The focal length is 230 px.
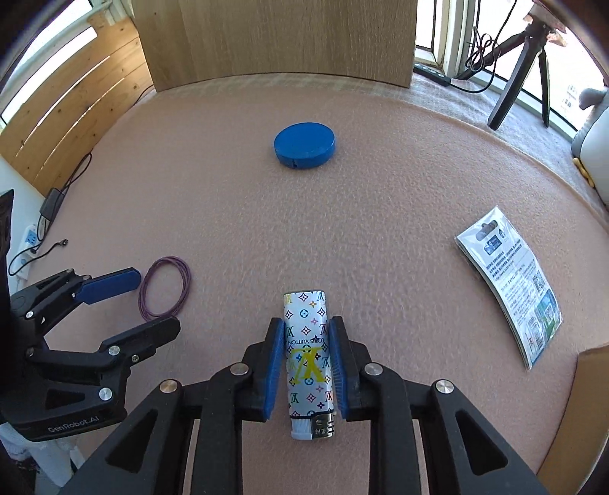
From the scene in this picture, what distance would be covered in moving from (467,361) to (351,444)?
81mm

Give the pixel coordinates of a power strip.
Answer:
[30, 239]

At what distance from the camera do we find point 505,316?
106 mm

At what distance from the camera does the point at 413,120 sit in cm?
18.3

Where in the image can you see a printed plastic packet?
(510, 281)

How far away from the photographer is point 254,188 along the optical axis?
0.174 m

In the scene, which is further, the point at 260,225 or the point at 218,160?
the point at 218,160

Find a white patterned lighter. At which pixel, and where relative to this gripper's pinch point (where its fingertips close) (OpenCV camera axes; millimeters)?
(307, 350), offset (0, 7, -17)

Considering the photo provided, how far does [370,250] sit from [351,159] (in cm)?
8.1

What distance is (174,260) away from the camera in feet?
0.528

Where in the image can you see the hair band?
(165, 287)

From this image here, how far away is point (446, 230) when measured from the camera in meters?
0.137

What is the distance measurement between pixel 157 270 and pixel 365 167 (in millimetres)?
183

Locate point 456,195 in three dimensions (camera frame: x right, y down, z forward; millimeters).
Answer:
(113, -52, 146)

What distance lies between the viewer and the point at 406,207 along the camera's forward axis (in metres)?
0.148

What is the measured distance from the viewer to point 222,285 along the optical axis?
0.147m

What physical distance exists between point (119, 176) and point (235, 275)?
0.266 meters

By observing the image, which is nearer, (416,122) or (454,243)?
(454,243)

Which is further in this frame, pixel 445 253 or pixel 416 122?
pixel 416 122

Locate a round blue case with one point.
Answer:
(305, 144)

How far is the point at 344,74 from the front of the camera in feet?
0.765

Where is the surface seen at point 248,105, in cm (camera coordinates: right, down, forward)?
(-7.0, -19.4, 23.3)

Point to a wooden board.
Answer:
[277, 38]
